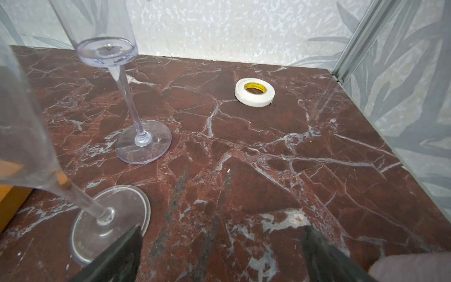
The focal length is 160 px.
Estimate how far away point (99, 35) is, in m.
0.114
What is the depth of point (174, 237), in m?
0.150
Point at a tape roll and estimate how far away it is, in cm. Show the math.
Pixel: (254, 100)
Edge pixels: (235, 87), (273, 97)
Size in pixels = √((273 - 235)² + (97 - 87)²) = 39 px
Physical size ≈ 7.1 cm
Depth = focal length × physical size / size in pixels = 160 × 7.1 / 39 = 29.1 cm
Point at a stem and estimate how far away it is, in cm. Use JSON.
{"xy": [143, 138], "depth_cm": 21.2}
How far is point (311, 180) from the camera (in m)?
0.198
